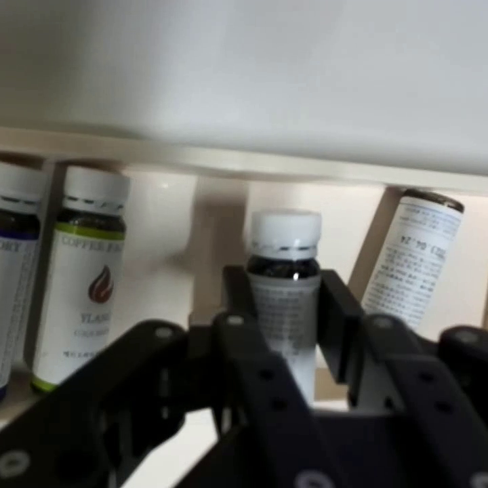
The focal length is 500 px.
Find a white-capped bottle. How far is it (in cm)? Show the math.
Pixel: (83, 280)
Opposite edges: (48, 277), (116, 288)
Apparent size = √((116 − 48)² + (288 − 277)²) = 69 px
Physical size ≈ 2.2 cm
Distance = focal length × physical size / apparent size = 500 × 2.2 / 69 = 15.9 cm
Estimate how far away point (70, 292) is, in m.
0.16
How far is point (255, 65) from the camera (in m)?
0.19
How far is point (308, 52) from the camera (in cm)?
19.5
